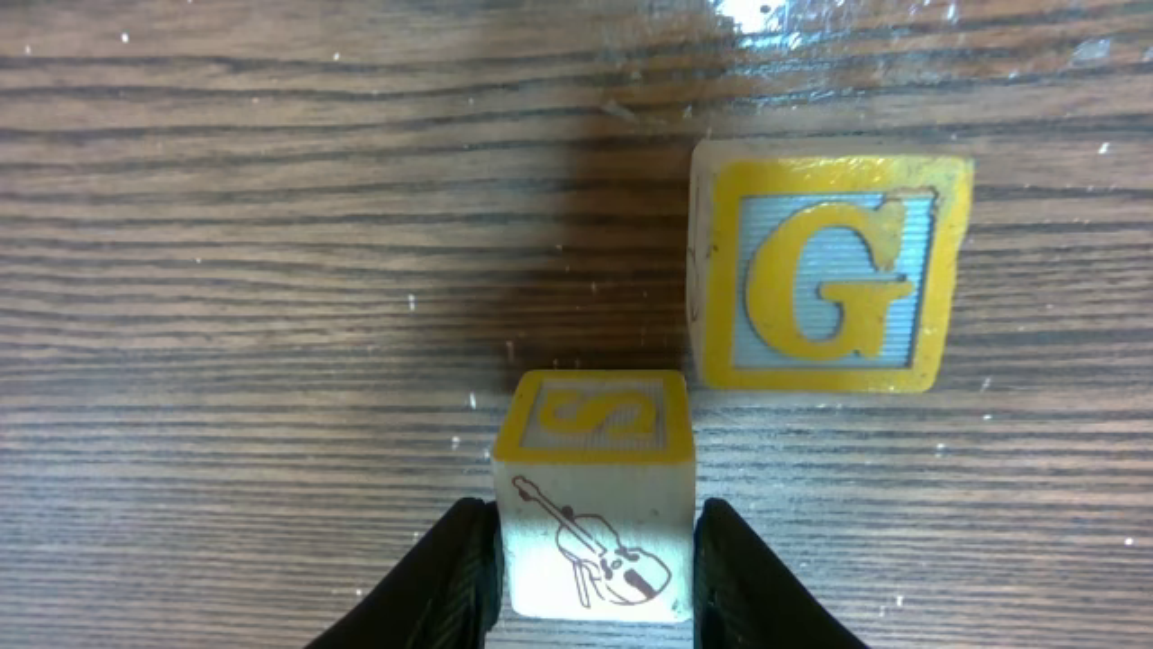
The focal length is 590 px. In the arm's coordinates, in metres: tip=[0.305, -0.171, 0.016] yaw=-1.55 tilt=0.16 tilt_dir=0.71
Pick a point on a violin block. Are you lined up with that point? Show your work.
Violin block: at (595, 462)
Where the gripper would land: (573, 533)
Offset right in the picture ≈ 0.003 m
Offset up in the picture ≈ 0.016 m
Picture right, in the arm's axes = (cos(yaw), sin(yaw)) = (cos(-1.55), sin(-1.55)) = (0.021, -1.000)
Picture up, in the arm's axes = (-sin(yaw), cos(yaw)) = (1.000, 0.021)
Move = offset right × picture right + offset up × picture up = 0.003 × (0.021, -1.000) + 0.016 × (1.000, 0.021) = (0.016, -0.003) m
New position = tip + move = (0.305, -0.171) + (0.016, -0.003) = (0.321, -0.174) m
Distance to move = √(0.016² + (-0.003)²) = 0.016 m
Lined up (within 0.02 m)? 0.016 < 0.02, so yes
